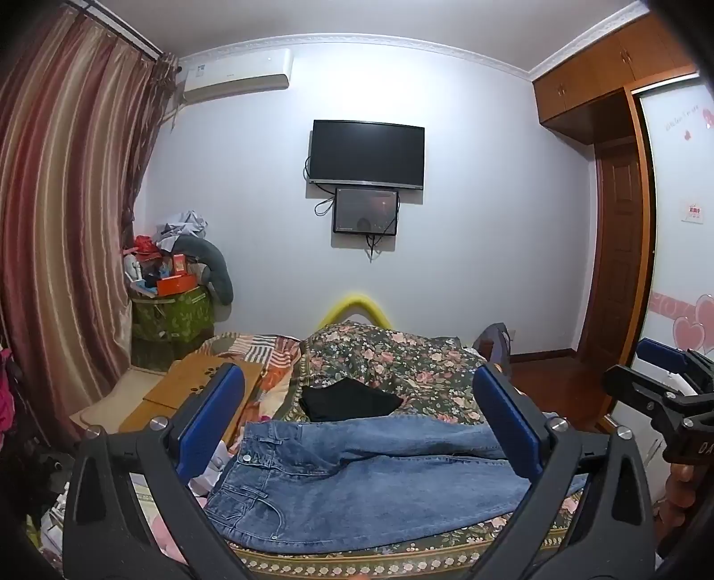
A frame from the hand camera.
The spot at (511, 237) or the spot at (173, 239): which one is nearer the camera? spot at (173, 239)
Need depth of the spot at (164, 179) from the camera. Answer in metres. 1.60
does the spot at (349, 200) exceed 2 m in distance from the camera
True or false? false
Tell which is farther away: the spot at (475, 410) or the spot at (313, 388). spot at (313, 388)
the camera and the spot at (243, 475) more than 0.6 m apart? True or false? false
